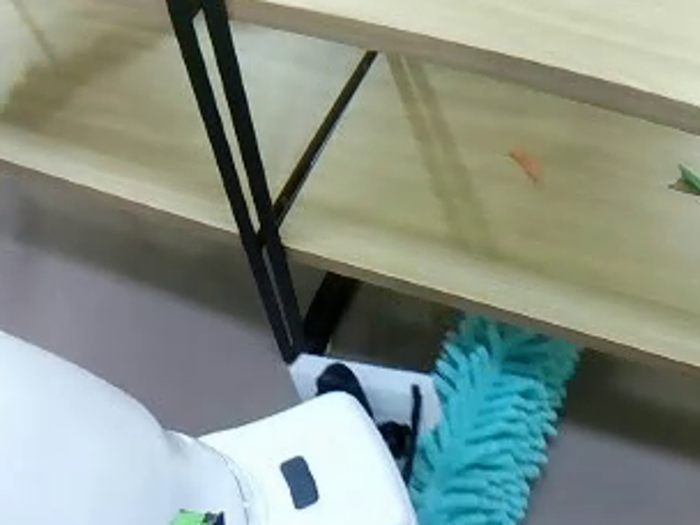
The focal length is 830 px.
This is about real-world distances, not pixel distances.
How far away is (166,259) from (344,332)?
6.54 inches

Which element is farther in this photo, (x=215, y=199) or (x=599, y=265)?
(x=215, y=199)

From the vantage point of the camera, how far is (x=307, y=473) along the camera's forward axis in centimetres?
29.4

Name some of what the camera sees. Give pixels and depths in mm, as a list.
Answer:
- teal duster (489,429): 502 mm

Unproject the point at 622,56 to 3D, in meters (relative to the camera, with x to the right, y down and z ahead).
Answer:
(0.101, -0.079, 0.295)

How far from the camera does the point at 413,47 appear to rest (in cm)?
31.4

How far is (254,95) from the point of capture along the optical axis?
1.827ft

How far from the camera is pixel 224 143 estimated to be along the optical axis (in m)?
0.408

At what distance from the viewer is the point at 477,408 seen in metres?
0.509

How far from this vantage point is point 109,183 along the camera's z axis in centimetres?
52.1

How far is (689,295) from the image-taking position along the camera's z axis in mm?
440

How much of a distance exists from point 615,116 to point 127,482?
1.336 ft

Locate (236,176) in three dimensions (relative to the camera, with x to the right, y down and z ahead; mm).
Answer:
(-60, -45, 430)

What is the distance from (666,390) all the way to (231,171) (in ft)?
1.186

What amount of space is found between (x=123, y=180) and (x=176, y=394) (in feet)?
0.586

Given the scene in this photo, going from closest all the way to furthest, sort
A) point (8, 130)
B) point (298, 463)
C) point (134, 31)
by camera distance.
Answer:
point (298, 463), point (8, 130), point (134, 31)

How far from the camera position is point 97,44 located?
601mm

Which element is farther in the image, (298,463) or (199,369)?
(199,369)
